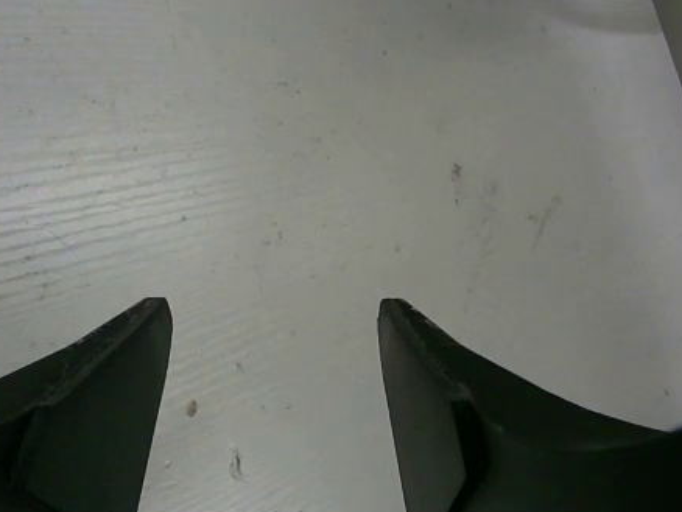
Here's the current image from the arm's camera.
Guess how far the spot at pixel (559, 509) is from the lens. That's 2.2 in.
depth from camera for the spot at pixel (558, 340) About 14.8 in from the camera.
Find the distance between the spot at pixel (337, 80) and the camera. 11.6 in, roughly.
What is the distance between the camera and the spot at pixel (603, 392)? 15.6 in, roughly.
